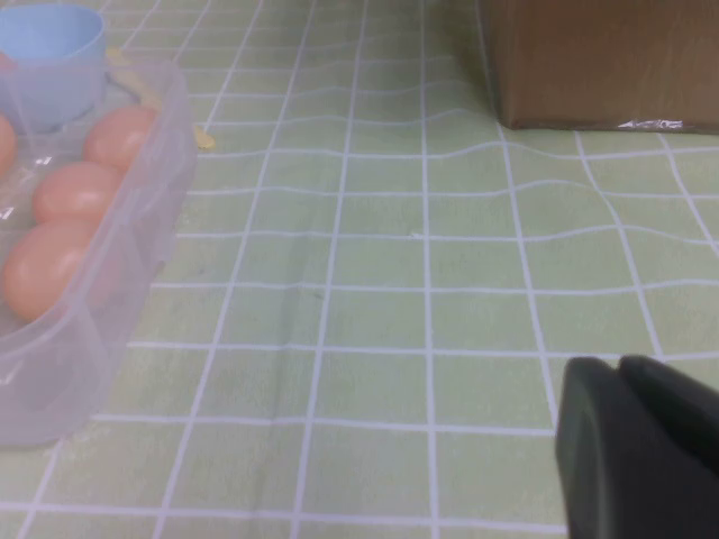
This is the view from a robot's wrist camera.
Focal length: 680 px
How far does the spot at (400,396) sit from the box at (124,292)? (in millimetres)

127 mm

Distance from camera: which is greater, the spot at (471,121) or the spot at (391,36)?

the spot at (391,36)

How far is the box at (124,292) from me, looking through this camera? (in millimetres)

296 mm

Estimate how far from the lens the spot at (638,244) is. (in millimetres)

332 mm

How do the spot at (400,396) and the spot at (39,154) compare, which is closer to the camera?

the spot at (400,396)

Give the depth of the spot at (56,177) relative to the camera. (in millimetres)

329 mm

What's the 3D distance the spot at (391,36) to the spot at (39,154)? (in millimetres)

268 mm

